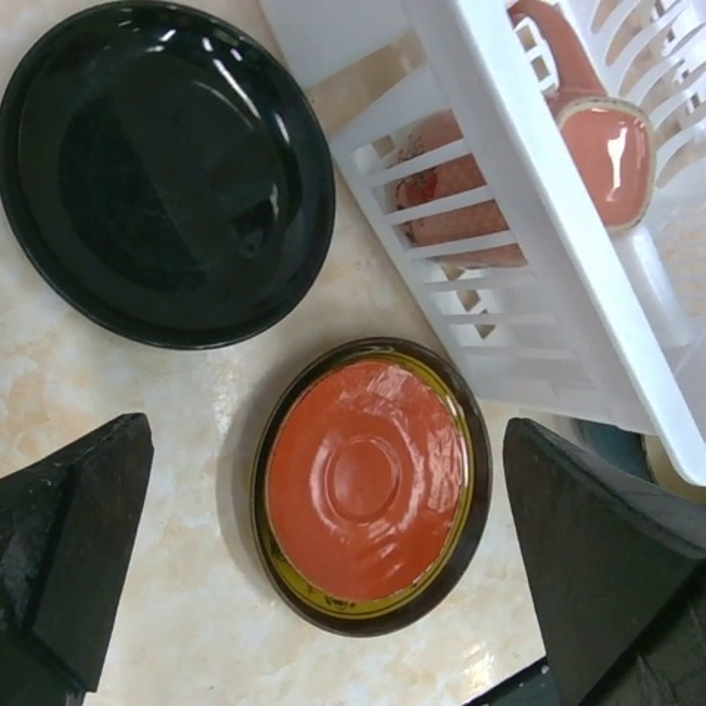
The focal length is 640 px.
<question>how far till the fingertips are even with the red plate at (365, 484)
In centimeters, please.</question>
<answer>7 cm.</answer>
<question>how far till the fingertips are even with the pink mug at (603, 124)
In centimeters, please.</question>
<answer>13 cm.</answer>
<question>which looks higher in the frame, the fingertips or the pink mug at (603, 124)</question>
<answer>The pink mug at (603, 124) is higher in the frame.</answer>
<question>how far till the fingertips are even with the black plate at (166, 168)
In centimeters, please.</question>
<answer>16 cm.</answer>
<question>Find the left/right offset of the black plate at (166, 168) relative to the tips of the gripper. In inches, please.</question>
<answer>Around 3 in to the left.</answer>
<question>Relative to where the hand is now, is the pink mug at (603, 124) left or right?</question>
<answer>Confirmed: right.</answer>
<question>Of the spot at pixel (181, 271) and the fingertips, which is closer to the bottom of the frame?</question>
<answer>The fingertips are nearer the bottom of the frame than the spot at pixel (181, 271).</answer>
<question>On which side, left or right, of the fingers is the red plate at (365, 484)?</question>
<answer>From what I can see, right.</answer>
